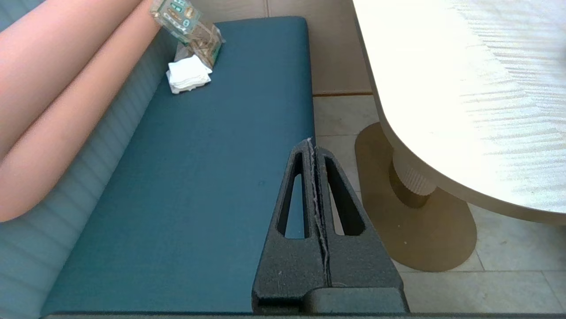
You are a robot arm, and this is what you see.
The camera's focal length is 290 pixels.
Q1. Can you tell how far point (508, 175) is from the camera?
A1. ~29.9 centimeters.

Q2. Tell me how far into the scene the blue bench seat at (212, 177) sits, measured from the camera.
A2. ~68.6 centimeters.

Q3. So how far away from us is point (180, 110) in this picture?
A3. ~86.2 centimeters.

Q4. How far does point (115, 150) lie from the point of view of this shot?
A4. ~73.0 centimeters.

